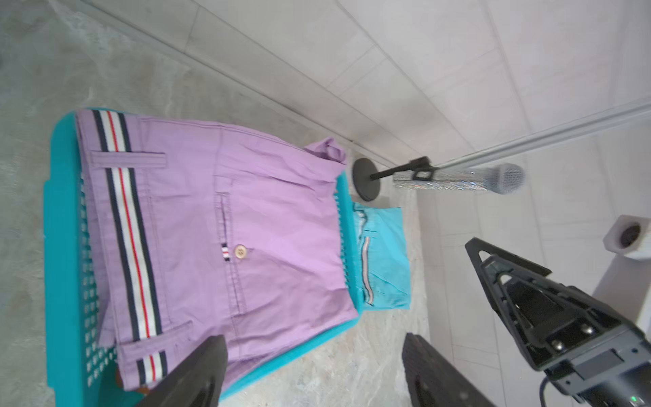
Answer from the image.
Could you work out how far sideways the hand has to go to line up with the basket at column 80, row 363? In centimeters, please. 17.4 cm to the left
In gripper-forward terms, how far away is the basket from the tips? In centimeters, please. 3.6 cm
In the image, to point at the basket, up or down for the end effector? Down
